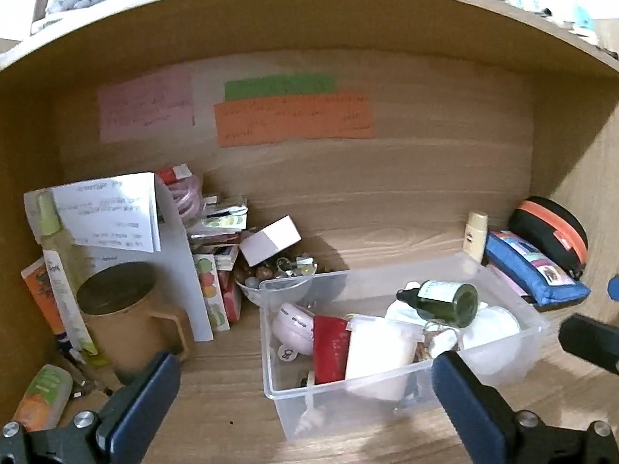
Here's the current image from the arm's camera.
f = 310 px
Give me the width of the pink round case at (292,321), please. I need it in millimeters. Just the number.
44

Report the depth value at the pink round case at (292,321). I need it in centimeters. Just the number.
29.2

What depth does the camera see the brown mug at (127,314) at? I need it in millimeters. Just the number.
242

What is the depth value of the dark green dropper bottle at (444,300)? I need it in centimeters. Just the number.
25.8

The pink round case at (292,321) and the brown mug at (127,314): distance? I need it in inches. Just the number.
6.1

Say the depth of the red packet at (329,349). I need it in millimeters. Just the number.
276

